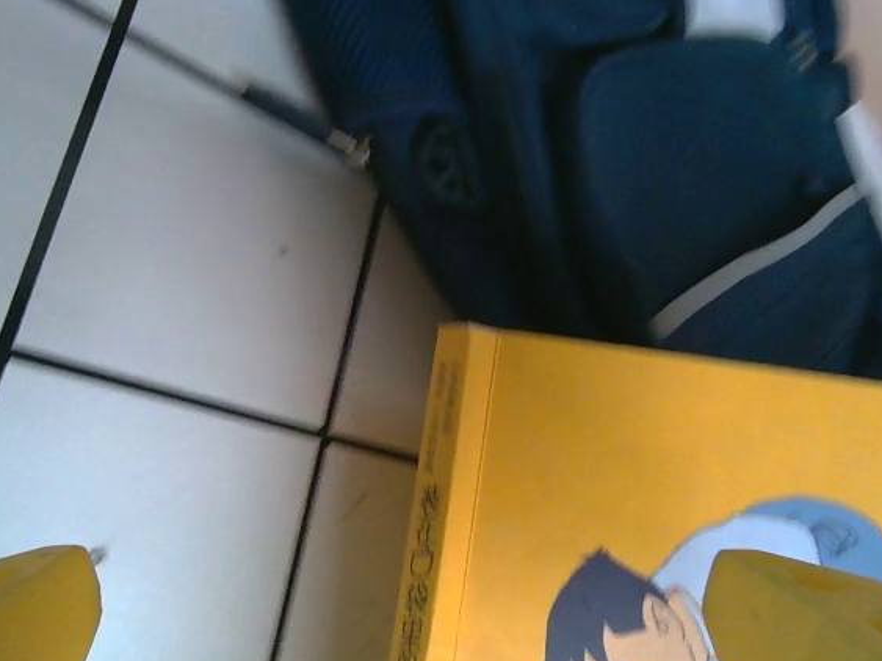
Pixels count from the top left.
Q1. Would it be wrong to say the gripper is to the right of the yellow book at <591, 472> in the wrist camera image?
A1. yes

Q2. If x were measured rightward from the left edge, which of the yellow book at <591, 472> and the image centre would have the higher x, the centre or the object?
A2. the object

